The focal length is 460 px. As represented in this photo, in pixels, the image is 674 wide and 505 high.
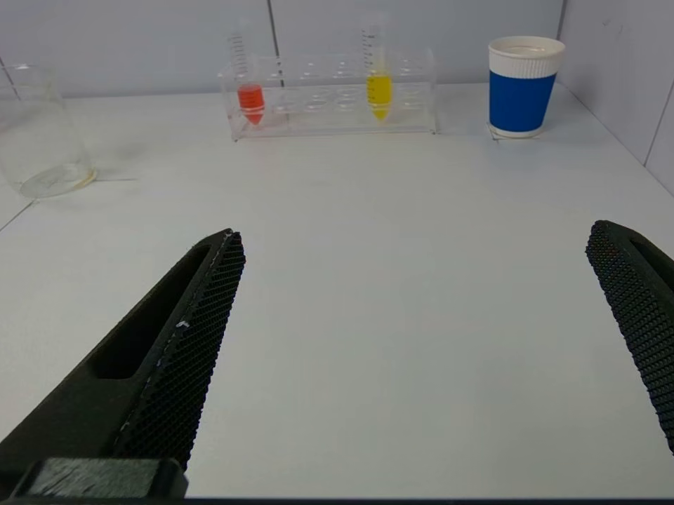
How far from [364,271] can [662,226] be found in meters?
0.25

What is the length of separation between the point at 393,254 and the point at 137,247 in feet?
0.69

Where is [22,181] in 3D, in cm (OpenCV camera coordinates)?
(-29.5, -6.7, 45.8)

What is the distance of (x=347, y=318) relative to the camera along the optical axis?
11.86 inches

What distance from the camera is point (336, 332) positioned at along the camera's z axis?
0.29 metres

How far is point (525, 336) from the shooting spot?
27.3 cm

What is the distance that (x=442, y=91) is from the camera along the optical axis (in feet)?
2.06

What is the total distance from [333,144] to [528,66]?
217mm

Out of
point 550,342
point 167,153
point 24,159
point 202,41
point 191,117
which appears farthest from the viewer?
point 202,41

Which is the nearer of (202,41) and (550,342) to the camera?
(550,342)

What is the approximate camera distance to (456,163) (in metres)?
0.46

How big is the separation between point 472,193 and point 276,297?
0.21 metres

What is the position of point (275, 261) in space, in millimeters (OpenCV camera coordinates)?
(-46, 7, 357)

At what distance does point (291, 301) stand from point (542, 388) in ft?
0.56

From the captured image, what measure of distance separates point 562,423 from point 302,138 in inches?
16.10

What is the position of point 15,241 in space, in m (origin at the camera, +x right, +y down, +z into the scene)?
(-0.270, -0.009, 0.411)

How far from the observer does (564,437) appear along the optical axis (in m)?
0.22

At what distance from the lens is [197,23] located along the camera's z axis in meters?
0.65

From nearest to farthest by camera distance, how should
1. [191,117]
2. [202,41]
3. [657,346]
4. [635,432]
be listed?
[657,346], [635,432], [191,117], [202,41]

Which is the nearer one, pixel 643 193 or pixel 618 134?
pixel 643 193

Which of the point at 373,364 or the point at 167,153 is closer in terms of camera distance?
the point at 373,364

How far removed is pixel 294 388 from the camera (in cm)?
26.2

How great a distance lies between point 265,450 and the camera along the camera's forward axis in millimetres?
233
